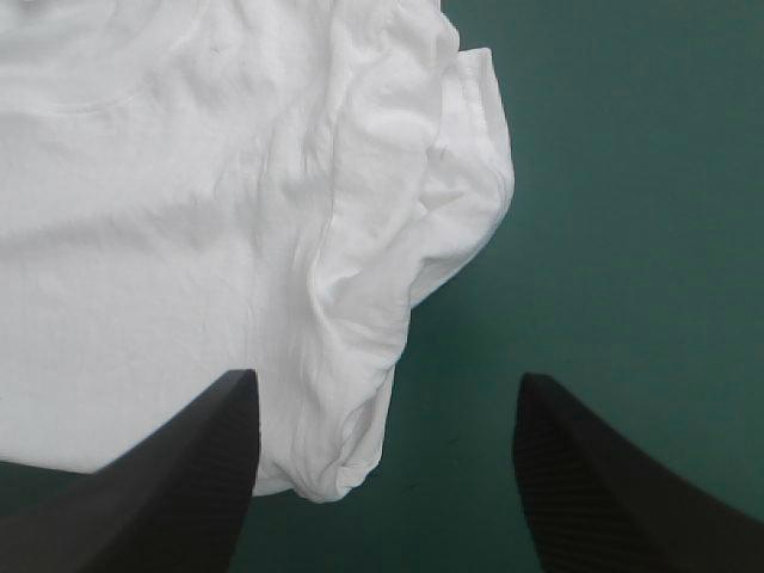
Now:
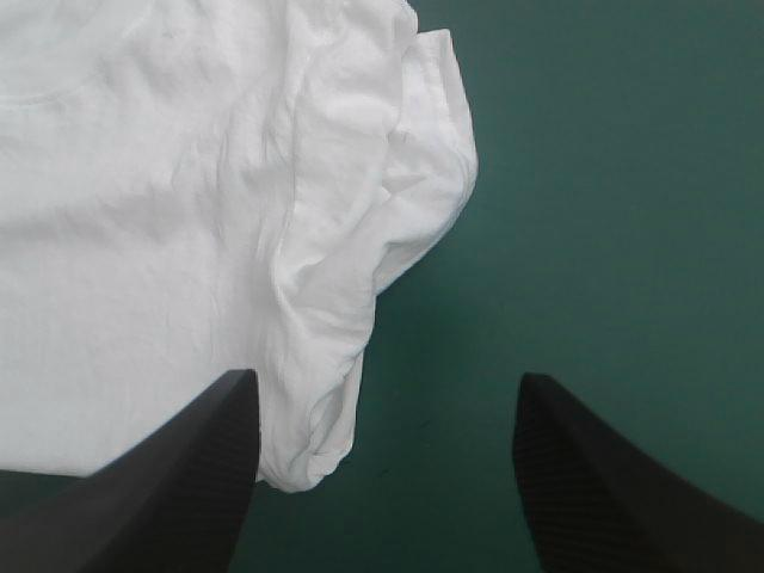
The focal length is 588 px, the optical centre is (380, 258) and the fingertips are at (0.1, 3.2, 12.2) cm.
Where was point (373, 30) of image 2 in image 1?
[415, 48]
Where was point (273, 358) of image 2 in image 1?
[307, 368]
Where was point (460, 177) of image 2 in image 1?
[497, 195]
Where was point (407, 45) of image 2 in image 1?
[448, 64]
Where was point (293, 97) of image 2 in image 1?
[334, 112]
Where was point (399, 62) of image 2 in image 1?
[439, 80]
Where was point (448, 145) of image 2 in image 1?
[485, 162]
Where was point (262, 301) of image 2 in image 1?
[297, 311]
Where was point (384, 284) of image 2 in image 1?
[419, 299]
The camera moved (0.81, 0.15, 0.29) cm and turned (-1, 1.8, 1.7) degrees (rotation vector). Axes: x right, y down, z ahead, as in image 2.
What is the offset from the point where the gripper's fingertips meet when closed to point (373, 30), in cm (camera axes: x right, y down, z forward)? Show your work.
Match in image 1: (415, 48)
Lens distortion: small
With the camera's turn undone = (415, 48) rotated by (1, -1.8, -1.7) degrees = (390, 36)
Disparity in x = 390 - 373 = 17 px
Pixels from centre = 390 - 380 = 10 px
Depth = (focal length * move right - pixels from centre * move ahead) / disparity = (588 * 0.81 - 10 * 0.29) / 17 = (476.28 - 2.9) / 17 = 473.38 / 17 = 27.8 cm
Right of the camera = (x - centre x) * depth / focal length = (373 - 380) * 27.8 / 588 = -0.3 cm
Down from the camera = (y - centre y) * depth / focal length = (30 - 258) * 27.8 / 588 = -10.8 cm
Offset = (right, down, depth) - fingertips = (-0.3, -10.8, 27.8) - (0.1, 3.2, 12.2) = (-0.4, -14.0, 15.6) cm
Would the fingertips close on that exact spot? no
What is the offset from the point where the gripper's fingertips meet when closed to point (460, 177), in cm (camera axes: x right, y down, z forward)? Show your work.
Match in image 1: (497, 195)
Lens distortion: small
With the camera's turn undone = (497, 195) rotated by (1, -1.8, -1.7) degrees = (476, 182)
Disparity in x = 476 - 460 = 16 px
Pixels from centre = 476 - 380 = 96 px
Depth = (focal length * move right - pixels from centre * move ahead) / disparity = (588 * 0.81 - 96 * 0.29) / 16 = (476.28 - 27.84) / 16 = 448.44 / 16 = 28.0 cm
Right of the camera = (x - centre x) * depth / focal length = (460 - 380) * 28.0 / 588 = 3.8 cm
Down from the camera = (y - centre y) * depth / focal length = (177 - 258) * 28.0 / 588 = -3.9 cm
Offset = (right, down, depth) - fingertips = (3.8, -3.9, 28.0) - (0.1, 3.2, 12.2) = (3.7, -7.1, 15.8) cm
Would the fingertips close on that exact spot? no
